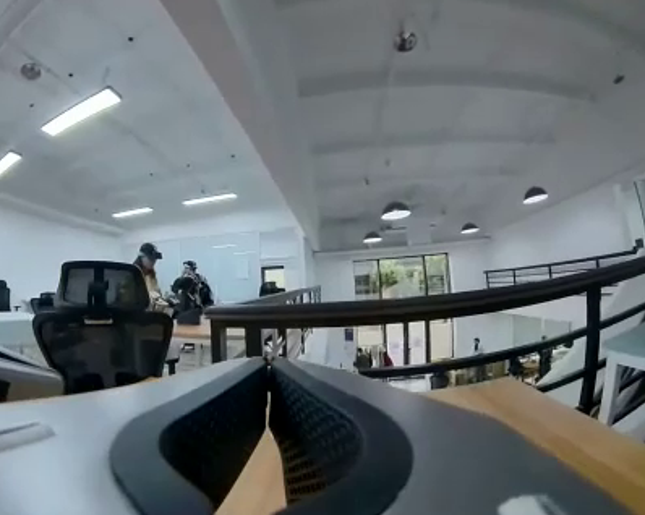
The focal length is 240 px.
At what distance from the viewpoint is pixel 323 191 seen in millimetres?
5658

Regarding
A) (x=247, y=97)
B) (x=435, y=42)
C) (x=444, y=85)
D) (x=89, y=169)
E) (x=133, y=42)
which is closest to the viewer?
(x=247, y=97)

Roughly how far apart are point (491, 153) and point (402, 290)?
3.83 metres

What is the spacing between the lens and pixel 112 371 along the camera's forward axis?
2.215 feet

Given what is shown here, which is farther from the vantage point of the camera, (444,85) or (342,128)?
(342,128)

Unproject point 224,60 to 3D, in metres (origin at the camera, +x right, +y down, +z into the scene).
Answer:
(-0.461, -1.011, 0.964)

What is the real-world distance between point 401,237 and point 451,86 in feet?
13.60

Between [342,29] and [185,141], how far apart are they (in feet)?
10.17

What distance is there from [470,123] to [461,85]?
105.8 centimetres

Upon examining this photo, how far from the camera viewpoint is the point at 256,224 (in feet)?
17.45

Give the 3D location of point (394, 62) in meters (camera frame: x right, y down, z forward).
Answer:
(1.002, -2.412, 2.579)

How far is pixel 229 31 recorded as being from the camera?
31.93 inches

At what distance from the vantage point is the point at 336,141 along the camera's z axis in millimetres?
4127

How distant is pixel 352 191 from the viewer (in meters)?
5.81

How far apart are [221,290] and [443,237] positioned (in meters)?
5.83

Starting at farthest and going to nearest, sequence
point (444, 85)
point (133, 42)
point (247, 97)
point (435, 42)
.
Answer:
point (444, 85) → point (435, 42) → point (133, 42) → point (247, 97)

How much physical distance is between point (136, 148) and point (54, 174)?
7.643 ft

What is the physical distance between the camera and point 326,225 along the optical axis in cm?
670.0

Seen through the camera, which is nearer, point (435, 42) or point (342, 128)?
point (435, 42)

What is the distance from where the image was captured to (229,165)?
183.40 inches

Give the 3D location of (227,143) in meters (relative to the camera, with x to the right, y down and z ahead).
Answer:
(-1.669, -2.091, 3.937)

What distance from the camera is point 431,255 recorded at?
21.412 feet

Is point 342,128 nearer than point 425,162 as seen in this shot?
Yes
